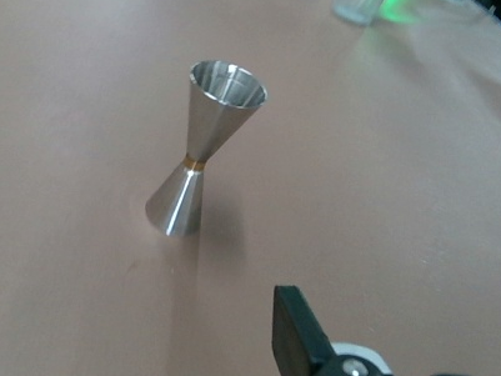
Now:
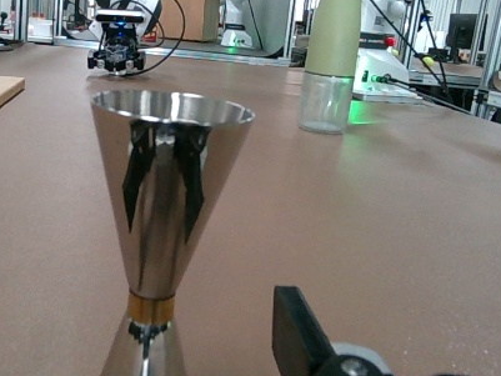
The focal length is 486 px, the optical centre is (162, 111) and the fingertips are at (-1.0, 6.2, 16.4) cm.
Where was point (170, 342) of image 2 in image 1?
[199, 180]
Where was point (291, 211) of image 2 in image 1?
[293, 97]
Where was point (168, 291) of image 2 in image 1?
[204, 158]
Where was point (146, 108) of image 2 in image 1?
[213, 84]
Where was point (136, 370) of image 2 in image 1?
[180, 190]
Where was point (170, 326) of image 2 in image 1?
[201, 173]
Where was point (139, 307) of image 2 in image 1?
[188, 163]
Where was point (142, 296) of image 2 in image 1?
[191, 158]
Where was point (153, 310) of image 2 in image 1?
[195, 166]
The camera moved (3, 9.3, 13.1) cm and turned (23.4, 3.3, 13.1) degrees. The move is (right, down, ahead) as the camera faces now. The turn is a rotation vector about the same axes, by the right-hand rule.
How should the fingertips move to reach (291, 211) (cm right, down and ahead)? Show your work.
Match in image 1: (293, 97)
Lens distortion: small
Without the rotation = (293, 97) rotated by (-23.4, -3.3, -13.1) degrees = (287, 273)
Parallax in y = 273 - 211 = 62 px
Pixels from centre = 273 - 111 = 162 px
Depth = (focal length × move down - pixels from centre × move ahead) / parallax = (486 × 9.3 - 162 × 13.1) / 62 = (4519.8 - 2122.2) / 62 = 2397.6 / 62 = 38.7 cm
Right of the camera = (x - centre x) × depth / focal length = (291 - 162) × 38.7 / 486 = 10.3 cm
Down from the camera = (y - centre y) × depth / focal length = (211 - 111) × 38.7 / 486 = 8.0 cm
Offset = (right, down, depth) - fingertips = (10.3, 8.0, 38.7) - (-1.0, 6.2, 16.4) = (11.3, 1.8, 22.3) cm
Between the fingers? no
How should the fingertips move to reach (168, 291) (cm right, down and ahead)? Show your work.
Match in image 1: (204, 158)
Lens distortion: small
Without the rotation = (204, 158) rotated by (-23.4, -3.3, -13.1) degrees = (215, 367)
Parallax in y = 367 - 291 = 76 px
Pixels from centre = 367 - 111 = 256 px
Depth = (focal length × move down - pixels from centre × move ahead) / parallax = (486 × 9.3 - 256 × 13.1) / 76 = (4519.8 - 3353.6) / 76 = 1166.2 / 76 = 15.3 cm
Right of the camera = (x - centre x) × depth / focal length = (168 - 162) × 15.3 / 486 = 0.2 cm
Down from the camera = (y - centre y) × depth / focal length = (291 - 111) × 15.3 / 486 = 5.7 cm
Offset = (right, down, depth) - fingertips = (0.2, 5.7, 15.3) - (-1.0, 6.2, 16.4) = (1.2, -0.5, -1.1) cm
Between the fingers? yes
